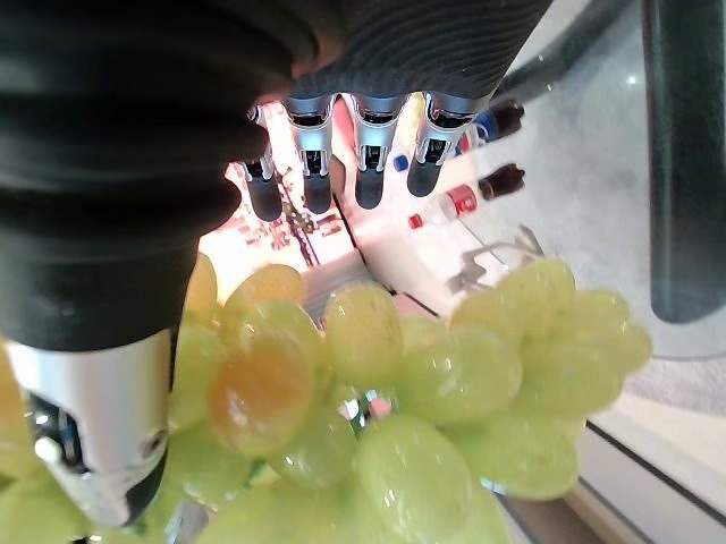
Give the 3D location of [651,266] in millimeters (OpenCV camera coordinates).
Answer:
(432, -31, 513)

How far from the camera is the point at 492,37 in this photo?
8.2cm

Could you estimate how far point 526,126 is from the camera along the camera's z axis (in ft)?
1.964

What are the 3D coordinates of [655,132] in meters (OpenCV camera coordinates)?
(0.357, -0.182, 0.418)

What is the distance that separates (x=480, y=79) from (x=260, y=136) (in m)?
0.066

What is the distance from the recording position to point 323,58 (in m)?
0.073

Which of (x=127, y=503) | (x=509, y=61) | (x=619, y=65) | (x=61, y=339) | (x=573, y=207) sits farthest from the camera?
(x=573, y=207)

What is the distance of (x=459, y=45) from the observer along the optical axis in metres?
0.081

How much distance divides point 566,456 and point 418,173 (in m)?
0.138

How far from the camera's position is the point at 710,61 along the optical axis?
1.129 ft

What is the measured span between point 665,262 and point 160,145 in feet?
2.053

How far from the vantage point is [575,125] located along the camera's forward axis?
0.522 metres

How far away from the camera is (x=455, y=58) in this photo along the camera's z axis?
3.35 inches

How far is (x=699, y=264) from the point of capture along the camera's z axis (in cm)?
44.9

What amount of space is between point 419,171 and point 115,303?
156 mm

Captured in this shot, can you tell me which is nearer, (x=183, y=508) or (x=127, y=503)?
(x=127, y=503)

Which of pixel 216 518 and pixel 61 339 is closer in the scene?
pixel 61 339
